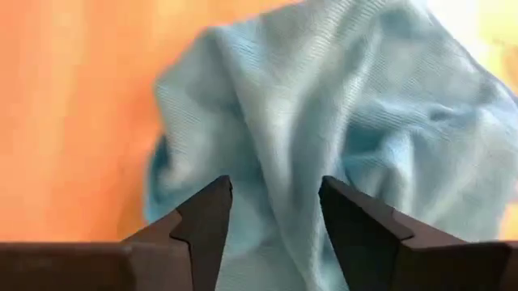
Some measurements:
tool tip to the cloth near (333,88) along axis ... 5 cm
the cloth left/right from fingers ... 3 cm to the right
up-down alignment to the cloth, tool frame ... 3 cm up
